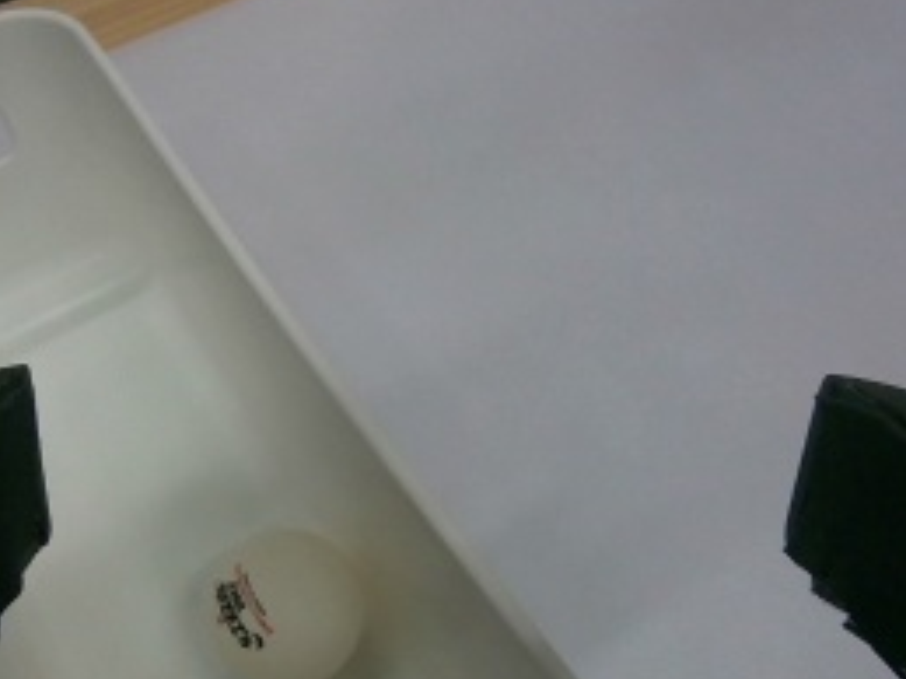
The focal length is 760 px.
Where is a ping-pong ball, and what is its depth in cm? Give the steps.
Location: (313, 589)
Endpoints: (216, 645), (354, 576)
Size in the image = √((354 − 216)² + (645 − 576)²) = 154 px
Real size ≈ 4.1 cm
Distance = focal length × real size ÷ size in the image = 760 × 4.1 ÷ 154 = 20.2 cm
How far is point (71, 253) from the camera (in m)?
0.271
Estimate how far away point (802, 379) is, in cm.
25.0
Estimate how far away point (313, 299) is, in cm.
27.2
